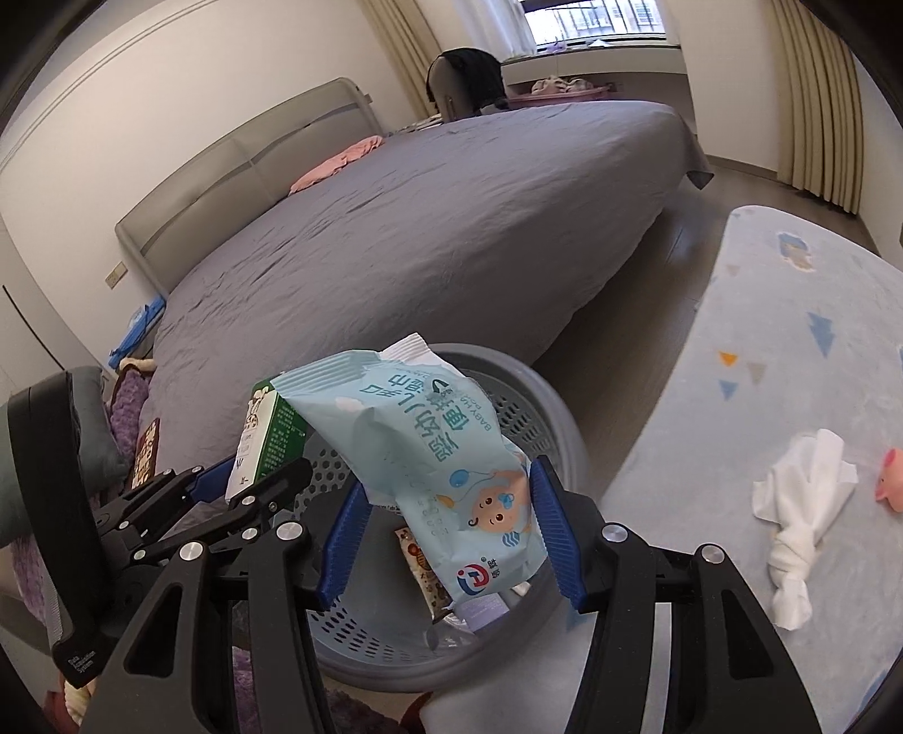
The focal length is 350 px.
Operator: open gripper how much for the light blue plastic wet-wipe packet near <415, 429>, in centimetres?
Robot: 5.4
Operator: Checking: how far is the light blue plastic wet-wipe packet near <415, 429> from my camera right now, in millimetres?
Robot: 107
